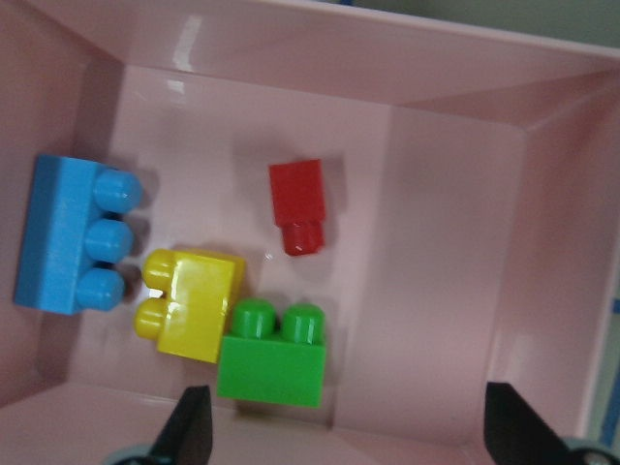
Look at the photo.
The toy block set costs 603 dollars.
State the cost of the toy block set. 603 dollars
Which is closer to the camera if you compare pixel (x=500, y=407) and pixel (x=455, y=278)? pixel (x=500, y=407)
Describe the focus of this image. Slightly soft and grainy
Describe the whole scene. A pale pink box holds four plastic toy building blocks in blue, yellow, green and red. Most of the blocks sit toward the left, leaving the right side of the box empty. Two dark gripper fingertips show at the bottom edge of the view.
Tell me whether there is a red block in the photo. Yes, there is a red block.
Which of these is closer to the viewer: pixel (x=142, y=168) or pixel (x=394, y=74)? pixel (x=394, y=74)
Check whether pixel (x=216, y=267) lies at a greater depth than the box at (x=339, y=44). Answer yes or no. yes
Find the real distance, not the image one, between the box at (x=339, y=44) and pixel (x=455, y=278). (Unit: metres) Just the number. 0.17
